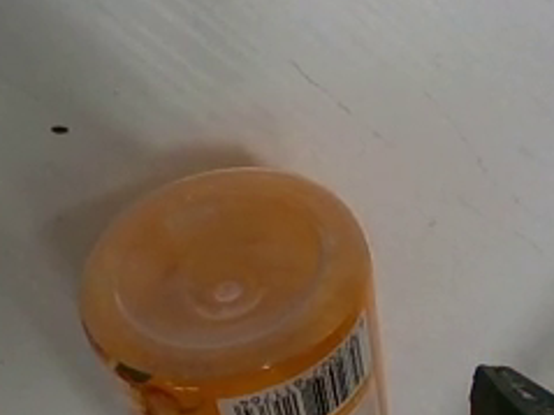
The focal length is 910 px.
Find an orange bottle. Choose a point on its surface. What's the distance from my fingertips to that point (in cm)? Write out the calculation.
Where the fingertips would meet: pixel (211, 385), depth ≈ 14.9 cm
Orange bottle: pixel (228, 290), depth ≈ 18.9 cm
Ahead = object depth - fingertip depth = 18.9 - 14.9 = 4.0 cm
Right of the fingertips ≈ 0.2 cm
Down from the fingertips ≈ -1.5 cm
Distance = √(ahead² + right² + down²) = √(4.0² + 0.2² + (-1.5)²) = 4.3 cm
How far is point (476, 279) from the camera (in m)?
0.263
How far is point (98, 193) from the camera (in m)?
0.232
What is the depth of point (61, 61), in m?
0.213
